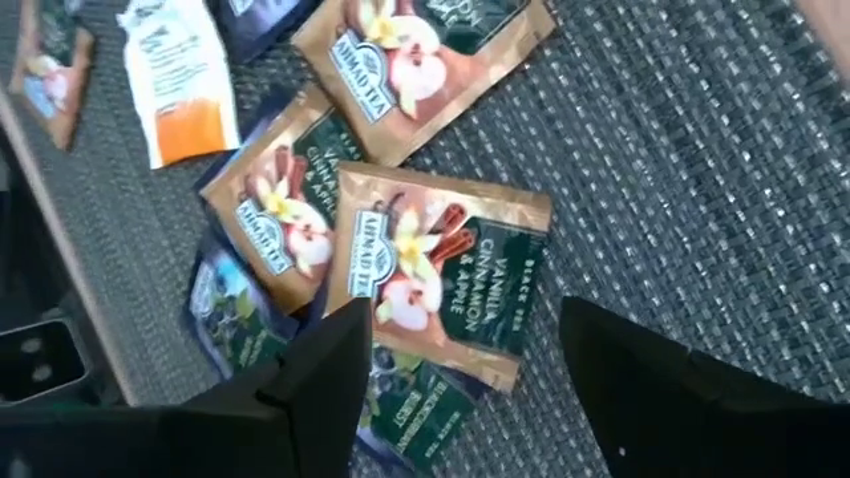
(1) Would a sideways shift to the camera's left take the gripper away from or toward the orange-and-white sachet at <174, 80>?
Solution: toward
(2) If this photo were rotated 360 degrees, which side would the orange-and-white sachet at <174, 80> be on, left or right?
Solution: left
